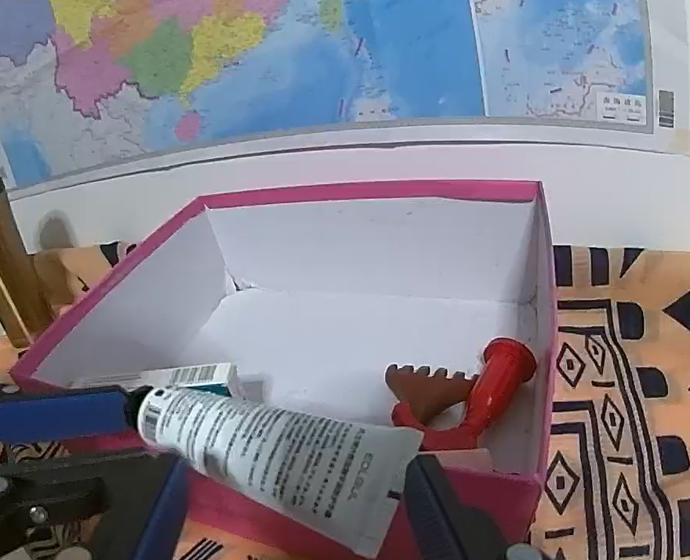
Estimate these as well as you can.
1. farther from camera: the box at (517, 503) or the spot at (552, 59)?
The spot at (552, 59)
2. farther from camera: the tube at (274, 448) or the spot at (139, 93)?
The spot at (139, 93)
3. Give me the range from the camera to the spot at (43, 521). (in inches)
3.7 inches
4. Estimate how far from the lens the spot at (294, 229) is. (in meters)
0.405 meters
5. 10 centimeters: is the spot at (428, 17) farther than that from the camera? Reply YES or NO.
YES
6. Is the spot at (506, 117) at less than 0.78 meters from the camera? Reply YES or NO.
YES
